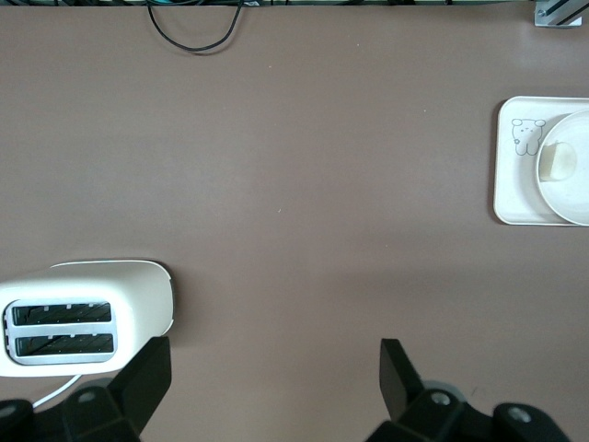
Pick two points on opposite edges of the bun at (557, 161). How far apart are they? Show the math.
True size ≈ 6.7 cm
Edge pixels: (557, 142), (557, 180)
Size in the image = 180 - 142 = 38 px
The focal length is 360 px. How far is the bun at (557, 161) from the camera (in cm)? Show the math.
Depth = focal length × true size / size in the image = 360 × 6.7 / 38 = 63.5 cm
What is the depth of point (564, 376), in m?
0.644
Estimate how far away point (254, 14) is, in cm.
60.2
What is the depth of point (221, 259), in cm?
62.3
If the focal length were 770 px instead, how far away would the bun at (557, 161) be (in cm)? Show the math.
Depth = focal length × true size / size in the image = 770 × 6.7 / 38 = 135.8 cm
